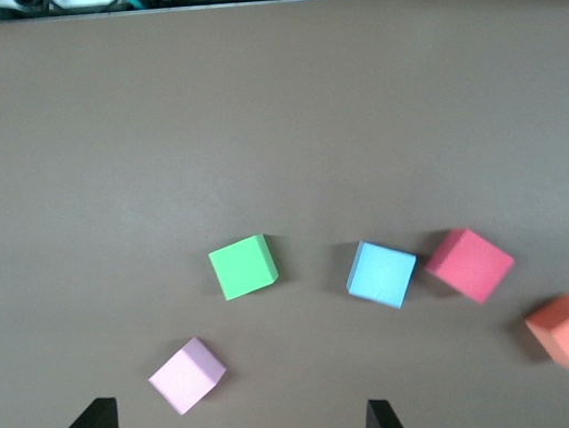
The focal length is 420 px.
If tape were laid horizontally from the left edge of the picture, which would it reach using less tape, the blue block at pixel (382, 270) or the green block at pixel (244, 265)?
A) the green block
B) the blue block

A

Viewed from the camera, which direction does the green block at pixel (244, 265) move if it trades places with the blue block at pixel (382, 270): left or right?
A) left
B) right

B

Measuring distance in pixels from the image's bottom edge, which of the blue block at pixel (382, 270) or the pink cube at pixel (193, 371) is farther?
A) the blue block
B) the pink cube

A

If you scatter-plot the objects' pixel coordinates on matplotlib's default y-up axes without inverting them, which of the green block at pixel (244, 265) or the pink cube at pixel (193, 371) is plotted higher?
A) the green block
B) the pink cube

B

